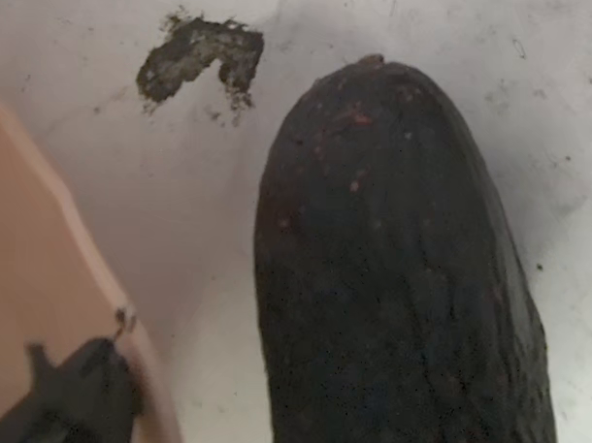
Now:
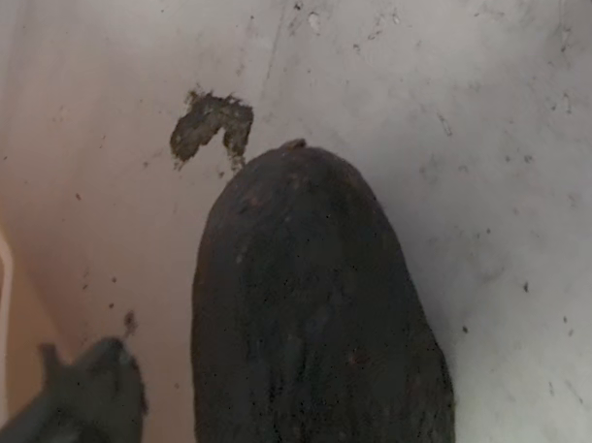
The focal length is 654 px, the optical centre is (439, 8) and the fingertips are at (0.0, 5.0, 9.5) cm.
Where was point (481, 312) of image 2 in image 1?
[559, 246]
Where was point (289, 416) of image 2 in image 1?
[442, 363]
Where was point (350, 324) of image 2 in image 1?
[487, 256]
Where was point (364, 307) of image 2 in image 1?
[493, 239]
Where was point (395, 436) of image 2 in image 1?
[536, 381]
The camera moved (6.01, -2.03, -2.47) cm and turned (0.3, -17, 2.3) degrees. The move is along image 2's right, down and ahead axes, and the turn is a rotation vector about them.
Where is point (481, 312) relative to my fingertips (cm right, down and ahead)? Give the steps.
Same point in image 1: (559, 246)
Lens distortion: small
Without the rotation = (559, 246) rotated by (-0.3, 17, -2.3) degrees = (790, 267)
Disparity in x = 790 - 481 = 309 px
Pixels from centre = 790 - 439 = 351 px
Depth = (focal length · move right - pixels from centre · move ahead) / disparity = (654 · 6.01 - 351 · (-2.47)) / 309 = (3930.54 - (-866.97)) / 309 = 4797.51 / 309 = 15.5 cm
Right of the camera ≈ 1.0 cm
Down from the camera ≈ 6.7 cm
From the fingertips = (right, down, depth) - fingertips = (1.0, 6.7, 15.5) - (0.0, 5.0, 9.5) = (1.0, 1.7, 6.0) cm
Would closing now pinch that exact spot? no
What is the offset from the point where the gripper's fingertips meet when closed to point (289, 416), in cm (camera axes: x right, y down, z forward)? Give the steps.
Same point in image 1: (442, 363)
Lens distortion: small
Without the rotation = (442, 363) rotated by (-0.3, 17, -2.3) degrees = (658, 381)
Disparity in x = 658 - 289 = 369 px
Pixels from centre = 658 - 439 = 219 px
Depth = (focal length · move right - pixels from centre · move ahead) / disparity = (654 · 6.01 - 219 · (-2.47)) / 369 = (3930.54 - (-540.93)) / 369 = 4471.47 / 369 = 12.1 cm
Right of the camera ≈ -2.8 cm
Down from the camera ≈ 7.1 cm
From the fingertips = (right, down, depth) - fingertips = (-2.8, 7.1, 12.1) - (0.0, 5.0, 9.5) = (-2.8, 2.1, 2.6) cm
Would closing now pinch that exact spot? no
